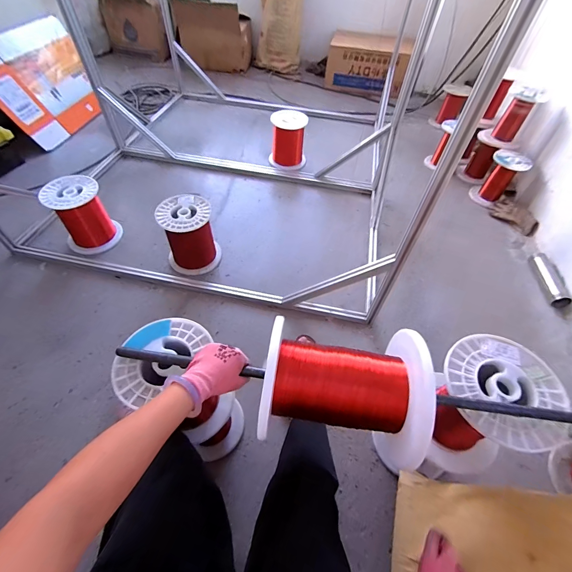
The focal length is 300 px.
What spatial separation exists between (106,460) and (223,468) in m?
0.573

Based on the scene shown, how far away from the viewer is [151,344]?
1.797ft

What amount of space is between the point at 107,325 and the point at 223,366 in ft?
2.538

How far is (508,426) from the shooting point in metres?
0.489

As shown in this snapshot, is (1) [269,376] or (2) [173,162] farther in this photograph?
(2) [173,162]

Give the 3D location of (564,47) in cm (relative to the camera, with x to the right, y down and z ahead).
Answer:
(128.3, -109.9, 139.2)

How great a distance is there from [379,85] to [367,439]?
2451 millimetres

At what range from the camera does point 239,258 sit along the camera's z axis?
127.0cm

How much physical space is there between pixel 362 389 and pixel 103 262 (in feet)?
3.873

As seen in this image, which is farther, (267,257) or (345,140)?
(345,140)

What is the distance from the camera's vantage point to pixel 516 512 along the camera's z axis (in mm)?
503

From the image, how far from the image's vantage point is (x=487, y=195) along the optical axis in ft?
5.062

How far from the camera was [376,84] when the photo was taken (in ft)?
7.471

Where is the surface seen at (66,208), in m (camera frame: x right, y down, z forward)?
(-0.801, -0.284, 1.104)

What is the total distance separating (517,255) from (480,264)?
17.6 cm

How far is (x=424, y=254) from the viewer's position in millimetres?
1312

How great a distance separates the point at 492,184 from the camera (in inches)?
59.34

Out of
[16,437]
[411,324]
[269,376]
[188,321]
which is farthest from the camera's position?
[411,324]

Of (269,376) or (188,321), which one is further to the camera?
(188,321)

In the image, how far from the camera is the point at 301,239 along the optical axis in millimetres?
1377

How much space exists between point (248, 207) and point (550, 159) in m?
1.400

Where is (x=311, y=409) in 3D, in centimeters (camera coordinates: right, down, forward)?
(3.9, 18.7, 45.7)

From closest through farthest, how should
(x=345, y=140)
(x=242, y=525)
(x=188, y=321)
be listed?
(x=188, y=321), (x=242, y=525), (x=345, y=140)
